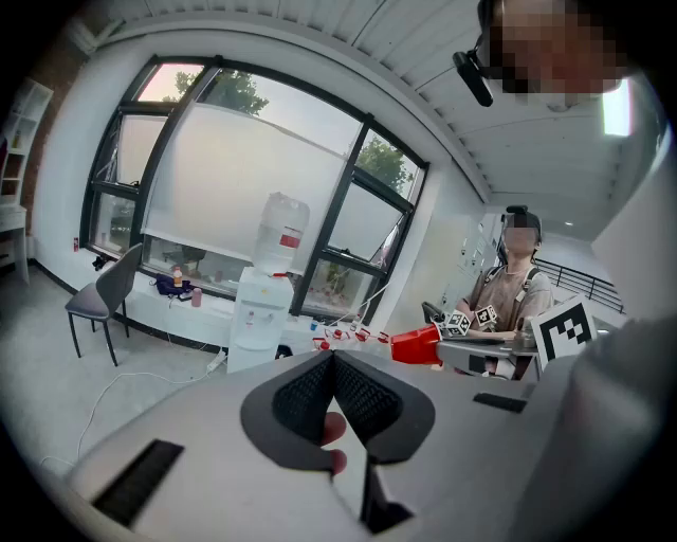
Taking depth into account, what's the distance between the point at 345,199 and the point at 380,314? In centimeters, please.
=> Around 132.4 centimeters, point to point.
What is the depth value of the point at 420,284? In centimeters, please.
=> Close to 145.2 centimeters.
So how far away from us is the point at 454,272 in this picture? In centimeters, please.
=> Its depth is about 121.8 centimeters.
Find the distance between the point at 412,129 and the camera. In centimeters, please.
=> Close to 128.6 centimeters.
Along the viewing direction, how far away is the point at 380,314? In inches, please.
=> 70.6 inches or so.
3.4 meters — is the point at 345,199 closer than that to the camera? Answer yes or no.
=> Yes.
